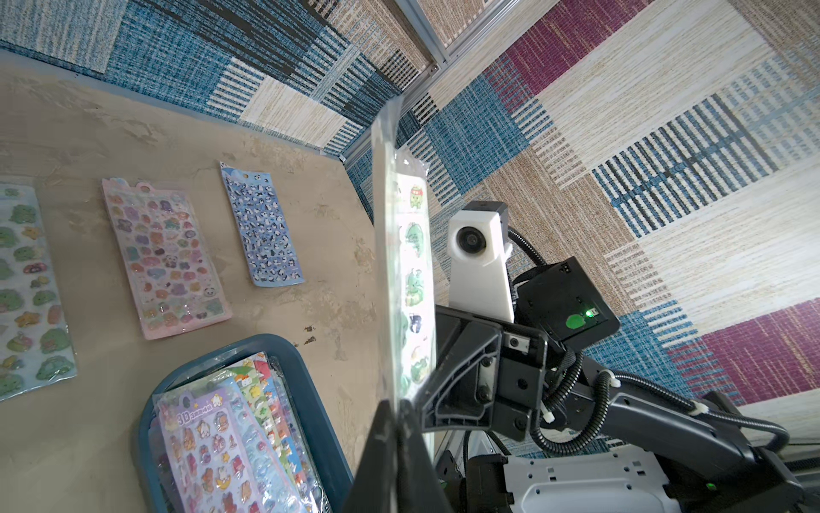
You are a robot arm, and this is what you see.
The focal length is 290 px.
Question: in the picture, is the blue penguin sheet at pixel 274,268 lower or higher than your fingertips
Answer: higher

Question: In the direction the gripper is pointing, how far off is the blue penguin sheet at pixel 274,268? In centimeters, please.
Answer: about 34.4 cm

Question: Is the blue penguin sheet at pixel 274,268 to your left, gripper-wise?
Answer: yes

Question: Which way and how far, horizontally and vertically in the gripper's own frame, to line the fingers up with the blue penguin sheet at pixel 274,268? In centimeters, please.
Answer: left by 19.9 cm / down by 15.1 cm

